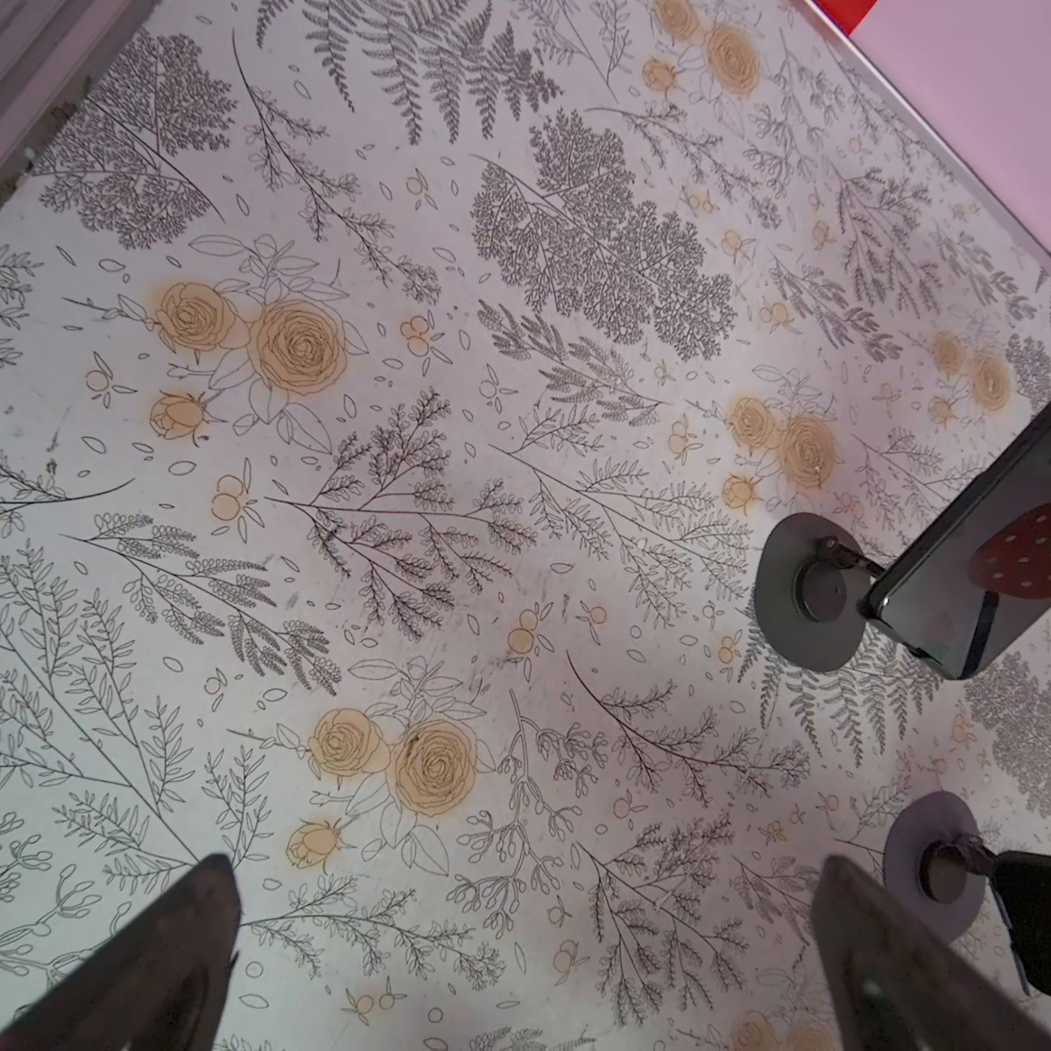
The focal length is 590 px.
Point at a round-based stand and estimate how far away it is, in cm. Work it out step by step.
Location: (807, 596)
Edge pixels: (801, 665), (823, 517)
Apparent size = √((823 - 801)² + (665 - 517)²) = 150 px
Actual size ≈ 8.0 cm
Distance from the camera = focal length × actual size / apparent size = 590 × 8.0 / 150 = 31.5 cm
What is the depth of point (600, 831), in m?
0.279
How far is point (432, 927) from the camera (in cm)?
25.1
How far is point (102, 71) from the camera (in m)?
0.233
